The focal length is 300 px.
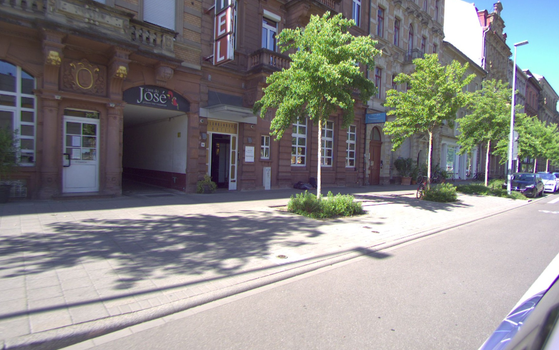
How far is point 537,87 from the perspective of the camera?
5630 centimetres

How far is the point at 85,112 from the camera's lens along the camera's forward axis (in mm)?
10916

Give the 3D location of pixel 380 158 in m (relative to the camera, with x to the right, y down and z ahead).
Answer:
(7.12, -1.10, 21.66)

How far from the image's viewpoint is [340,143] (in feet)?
58.9

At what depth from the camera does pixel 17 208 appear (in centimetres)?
706

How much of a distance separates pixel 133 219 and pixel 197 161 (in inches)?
212

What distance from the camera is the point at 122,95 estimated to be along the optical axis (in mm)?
9926

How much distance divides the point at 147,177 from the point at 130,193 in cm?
476

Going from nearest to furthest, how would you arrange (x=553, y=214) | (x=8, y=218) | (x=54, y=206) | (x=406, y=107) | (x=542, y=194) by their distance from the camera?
(x=8, y=218) → (x=54, y=206) → (x=553, y=214) → (x=406, y=107) → (x=542, y=194)

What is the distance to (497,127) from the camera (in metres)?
21.1

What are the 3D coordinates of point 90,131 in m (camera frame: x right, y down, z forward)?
(-7.07, -1.57, 11.11)

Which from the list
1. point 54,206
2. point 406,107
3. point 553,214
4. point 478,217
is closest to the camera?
point 54,206

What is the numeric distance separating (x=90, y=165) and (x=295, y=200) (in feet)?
21.9

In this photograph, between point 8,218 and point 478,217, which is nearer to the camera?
point 8,218

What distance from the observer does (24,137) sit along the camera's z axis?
847cm

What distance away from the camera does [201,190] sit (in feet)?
38.2

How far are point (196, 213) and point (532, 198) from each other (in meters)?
18.1

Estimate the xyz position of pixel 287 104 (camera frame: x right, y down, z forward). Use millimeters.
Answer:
(237, -2079, 9311)

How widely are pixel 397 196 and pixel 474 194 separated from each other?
579 cm

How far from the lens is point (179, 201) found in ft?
30.7

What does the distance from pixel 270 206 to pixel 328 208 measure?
1982 mm

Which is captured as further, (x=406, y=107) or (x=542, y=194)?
(x=542, y=194)

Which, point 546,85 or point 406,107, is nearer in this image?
point 406,107
